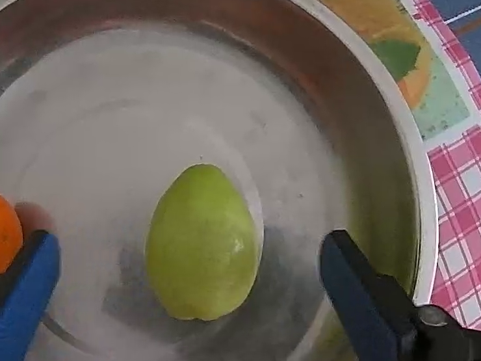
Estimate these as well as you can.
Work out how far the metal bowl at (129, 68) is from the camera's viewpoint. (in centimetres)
18.3 cm

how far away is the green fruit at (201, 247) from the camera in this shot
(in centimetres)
12.3 cm

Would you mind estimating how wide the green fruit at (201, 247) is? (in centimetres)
3.8 cm

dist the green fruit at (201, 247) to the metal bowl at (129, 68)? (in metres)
0.094 m

